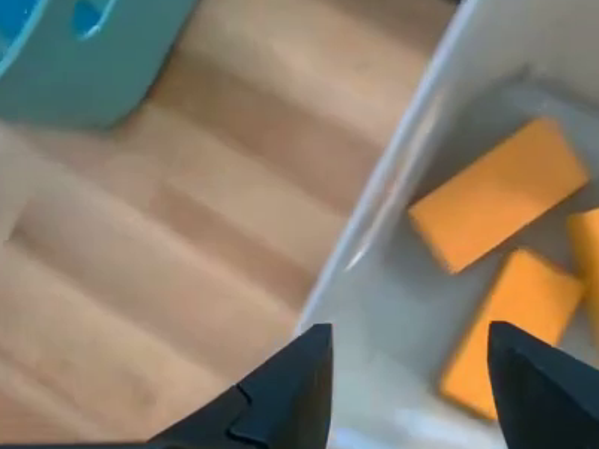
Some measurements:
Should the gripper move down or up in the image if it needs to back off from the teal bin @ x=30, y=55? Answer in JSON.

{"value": "down"}

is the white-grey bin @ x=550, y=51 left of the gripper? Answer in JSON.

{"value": false}

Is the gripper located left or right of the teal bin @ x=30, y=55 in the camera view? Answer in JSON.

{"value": "right"}

